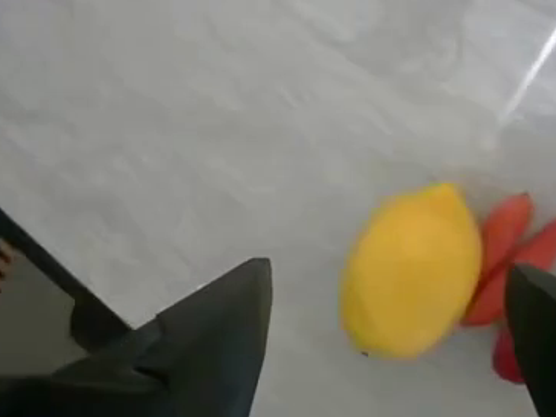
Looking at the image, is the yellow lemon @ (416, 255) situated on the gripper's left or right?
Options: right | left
right

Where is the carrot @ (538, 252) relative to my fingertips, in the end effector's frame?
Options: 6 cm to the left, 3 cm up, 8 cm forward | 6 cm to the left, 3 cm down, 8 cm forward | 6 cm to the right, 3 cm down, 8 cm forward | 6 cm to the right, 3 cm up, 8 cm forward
6 cm to the right, 3 cm down, 8 cm forward

